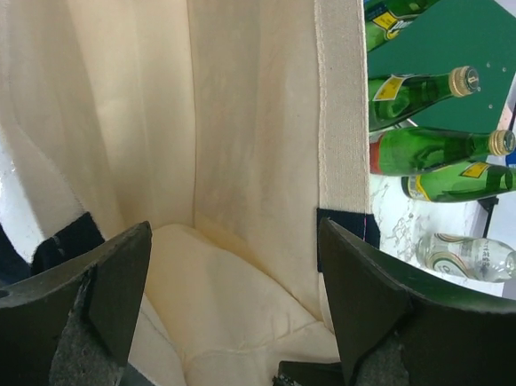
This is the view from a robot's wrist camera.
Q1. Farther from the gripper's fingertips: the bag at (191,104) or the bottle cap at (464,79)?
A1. the bottle cap

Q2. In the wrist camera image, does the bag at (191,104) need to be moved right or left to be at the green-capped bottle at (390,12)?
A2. right

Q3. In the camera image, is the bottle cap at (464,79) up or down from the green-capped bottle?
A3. down

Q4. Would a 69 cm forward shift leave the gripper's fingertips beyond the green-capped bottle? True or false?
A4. true

